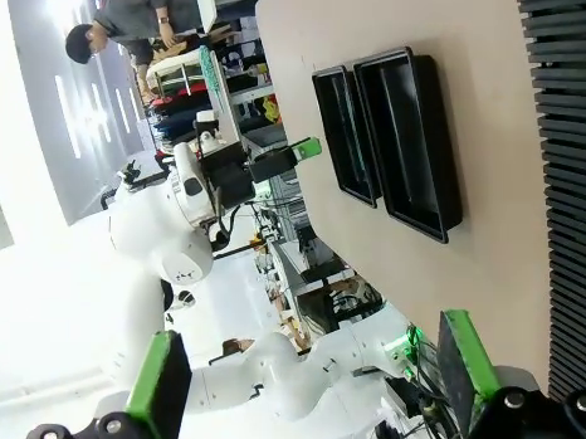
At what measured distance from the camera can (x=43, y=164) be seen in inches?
143.15

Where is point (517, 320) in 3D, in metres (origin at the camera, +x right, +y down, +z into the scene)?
(0.209, 0.096, 0.385)

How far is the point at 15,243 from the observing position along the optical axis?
3.706 m

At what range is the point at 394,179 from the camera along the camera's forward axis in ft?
1.738

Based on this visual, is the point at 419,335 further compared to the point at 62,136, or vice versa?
the point at 62,136

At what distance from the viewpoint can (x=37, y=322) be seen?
152.48 inches

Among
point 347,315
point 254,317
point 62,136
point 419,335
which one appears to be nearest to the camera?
point 419,335

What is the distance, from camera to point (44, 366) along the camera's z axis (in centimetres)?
396.3

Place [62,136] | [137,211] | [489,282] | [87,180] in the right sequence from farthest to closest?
[87,180] → [62,136] → [137,211] → [489,282]

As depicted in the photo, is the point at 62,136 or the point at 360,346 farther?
the point at 62,136

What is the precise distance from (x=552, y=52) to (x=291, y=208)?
2535 mm

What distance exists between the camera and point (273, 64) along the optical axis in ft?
3.308

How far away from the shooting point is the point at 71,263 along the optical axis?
3.879m

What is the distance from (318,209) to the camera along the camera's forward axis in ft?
3.382

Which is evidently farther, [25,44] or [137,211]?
[25,44]

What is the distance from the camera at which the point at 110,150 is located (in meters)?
6.074

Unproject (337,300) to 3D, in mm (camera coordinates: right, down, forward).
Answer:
(324, 594, 3315)

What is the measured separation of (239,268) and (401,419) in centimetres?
194.1

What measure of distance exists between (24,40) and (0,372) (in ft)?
10.692

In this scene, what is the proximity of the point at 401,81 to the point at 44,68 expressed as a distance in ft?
15.235

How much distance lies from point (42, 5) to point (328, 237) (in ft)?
15.672

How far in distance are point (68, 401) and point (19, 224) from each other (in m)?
1.812

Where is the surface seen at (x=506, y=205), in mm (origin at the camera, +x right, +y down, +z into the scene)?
(178, -11, 354)
